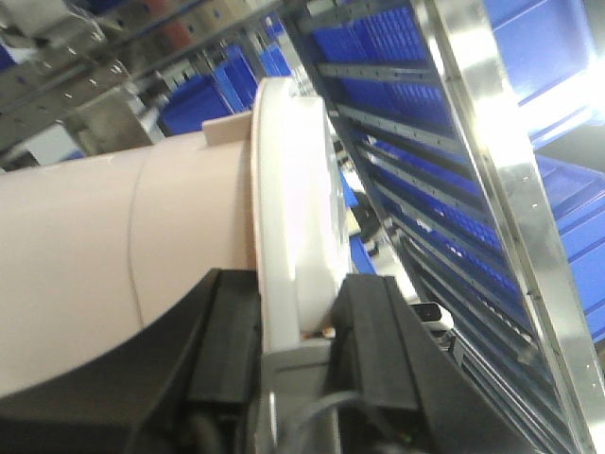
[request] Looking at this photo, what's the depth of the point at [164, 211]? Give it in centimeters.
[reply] 12.8 cm, roughly.
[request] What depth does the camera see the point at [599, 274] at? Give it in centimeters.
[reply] About 92.9 cm from the camera.
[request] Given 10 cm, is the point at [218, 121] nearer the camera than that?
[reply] Nope
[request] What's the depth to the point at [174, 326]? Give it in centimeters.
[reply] Maybe 8.6 cm.
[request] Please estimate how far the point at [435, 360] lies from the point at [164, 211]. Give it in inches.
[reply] Roughly 3.1 in in a straight line.
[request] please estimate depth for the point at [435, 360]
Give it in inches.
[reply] I'd estimate 3.3 in.
